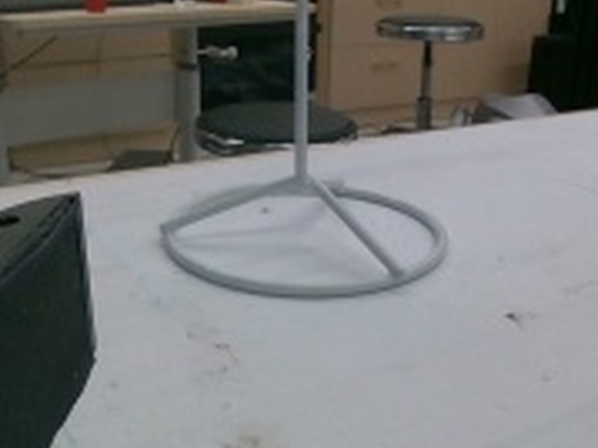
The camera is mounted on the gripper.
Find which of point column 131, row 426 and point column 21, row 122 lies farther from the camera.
point column 21, row 122
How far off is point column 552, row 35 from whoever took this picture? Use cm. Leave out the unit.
349.7
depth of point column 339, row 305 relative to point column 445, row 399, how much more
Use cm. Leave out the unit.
5.9
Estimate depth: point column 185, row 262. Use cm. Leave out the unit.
32.7
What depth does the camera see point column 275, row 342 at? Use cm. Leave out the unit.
26.8
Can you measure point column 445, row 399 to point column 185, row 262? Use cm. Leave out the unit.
14.0
